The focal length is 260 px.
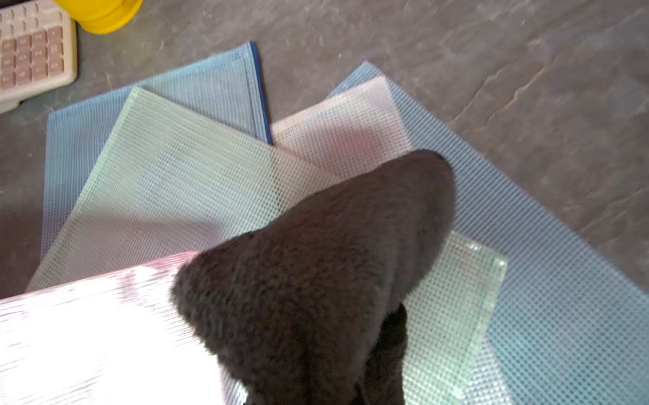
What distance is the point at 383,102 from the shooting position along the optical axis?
0.217 meters

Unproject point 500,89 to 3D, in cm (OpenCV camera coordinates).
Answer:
(13.7, -8.3, 21.0)

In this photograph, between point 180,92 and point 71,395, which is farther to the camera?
point 180,92

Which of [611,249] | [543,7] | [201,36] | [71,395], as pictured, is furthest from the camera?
[201,36]

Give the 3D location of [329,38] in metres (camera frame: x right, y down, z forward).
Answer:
(0.003, -0.142, 0.241)

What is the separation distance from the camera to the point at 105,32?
28.2cm

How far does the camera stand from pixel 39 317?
0.130 metres

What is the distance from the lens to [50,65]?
10.42 inches

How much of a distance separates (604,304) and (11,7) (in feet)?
2.043

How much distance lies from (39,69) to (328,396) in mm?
412

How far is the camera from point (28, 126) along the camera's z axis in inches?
10.67

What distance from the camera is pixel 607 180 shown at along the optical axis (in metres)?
0.186

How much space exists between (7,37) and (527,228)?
21.48 inches

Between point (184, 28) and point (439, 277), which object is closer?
point (439, 277)

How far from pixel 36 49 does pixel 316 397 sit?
0.432 meters

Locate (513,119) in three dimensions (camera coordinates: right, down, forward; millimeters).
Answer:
(143, -59, 203)

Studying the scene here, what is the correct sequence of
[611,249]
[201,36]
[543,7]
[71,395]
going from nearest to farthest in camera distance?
[71,395] → [611,249] → [543,7] → [201,36]

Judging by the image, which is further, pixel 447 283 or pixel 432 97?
pixel 432 97

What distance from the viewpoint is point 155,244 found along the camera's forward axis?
0.216 metres

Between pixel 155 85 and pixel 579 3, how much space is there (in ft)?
1.249

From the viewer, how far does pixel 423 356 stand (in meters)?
0.175

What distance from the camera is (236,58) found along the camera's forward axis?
0.248 meters

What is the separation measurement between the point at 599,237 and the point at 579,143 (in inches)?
2.46
